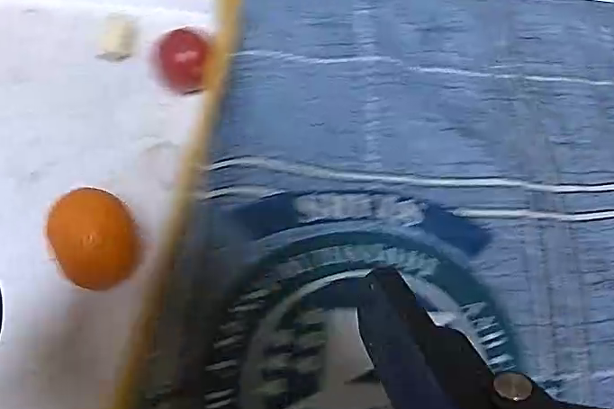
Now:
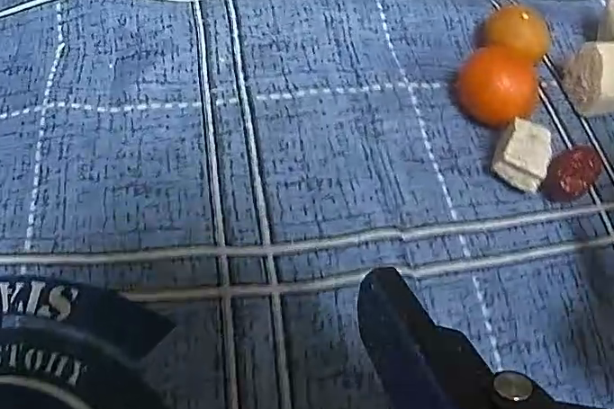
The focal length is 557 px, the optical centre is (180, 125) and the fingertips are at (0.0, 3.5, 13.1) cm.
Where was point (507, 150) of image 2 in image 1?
out of view
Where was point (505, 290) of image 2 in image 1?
out of view
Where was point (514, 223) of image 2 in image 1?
out of view
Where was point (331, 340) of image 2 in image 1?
[598, 257]
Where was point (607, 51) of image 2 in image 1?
out of view
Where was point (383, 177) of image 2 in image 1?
out of view
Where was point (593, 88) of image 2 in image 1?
out of view
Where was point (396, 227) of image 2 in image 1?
out of view
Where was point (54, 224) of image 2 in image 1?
[393, 151]
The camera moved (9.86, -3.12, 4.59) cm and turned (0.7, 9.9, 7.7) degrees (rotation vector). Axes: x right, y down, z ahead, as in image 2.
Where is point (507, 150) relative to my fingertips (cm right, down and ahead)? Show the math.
In image 1: out of view, so can't triangulate
Estimated depth ≈ 17.5 cm
Right of the camera ≈ 11.7 cm
Down from the camera ≈ 0.9 cm
Offset = (right, down, depth) - fingertips = (11.7, 0.9, 17.5) - (0.0, 3.5, 13.1) = (11.7, -2.6, 4.4) cm
Between the fingers? no
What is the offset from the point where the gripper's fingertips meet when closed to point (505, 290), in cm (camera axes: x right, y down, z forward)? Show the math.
In image 1: out of view, so can't triangulate
Estimated depth ≈ 16.0 cm
Right of the camera ≈ 11.1 cm
Down from the camera ≈ 5.6 cm
Offset = (right, down, depth) - fingertips = (11.1, 5.6, 16.0) - (0.0, 3.5, 13.1) = (11.1, 2.1, 2.9) cm
Between the fingers? no
